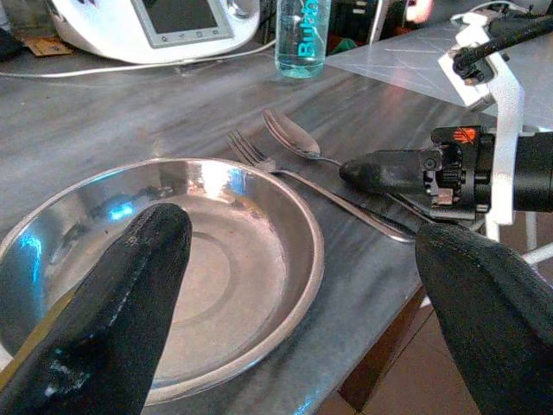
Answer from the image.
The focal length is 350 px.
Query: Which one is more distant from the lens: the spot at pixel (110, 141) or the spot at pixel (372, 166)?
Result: spot at pixel (110, 141)
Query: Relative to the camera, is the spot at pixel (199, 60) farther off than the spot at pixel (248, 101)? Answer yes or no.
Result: yes
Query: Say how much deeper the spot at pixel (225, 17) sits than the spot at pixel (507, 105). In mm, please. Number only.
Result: 316
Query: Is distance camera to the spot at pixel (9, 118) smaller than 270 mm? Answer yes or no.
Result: no
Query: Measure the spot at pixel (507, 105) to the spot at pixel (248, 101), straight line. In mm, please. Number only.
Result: 283
